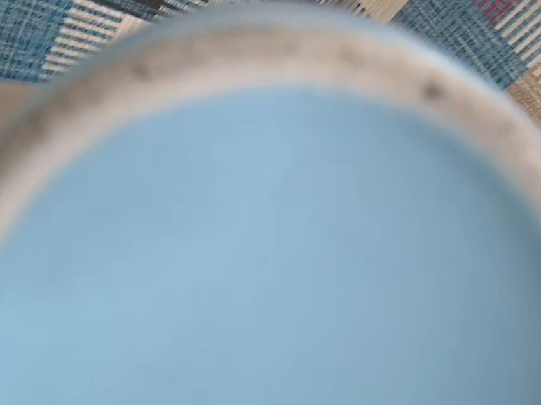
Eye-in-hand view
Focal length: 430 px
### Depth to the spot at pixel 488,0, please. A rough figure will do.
Depth: 67 cm.

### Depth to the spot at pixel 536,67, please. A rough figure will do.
Depth: 64 cm.

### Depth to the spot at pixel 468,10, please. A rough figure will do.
Depth: 69 cm.

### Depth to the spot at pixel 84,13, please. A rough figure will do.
Depth: 54 cm.

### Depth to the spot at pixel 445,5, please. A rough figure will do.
Depth: 71 cm.

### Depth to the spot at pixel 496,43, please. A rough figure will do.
Depth: 67 cm.

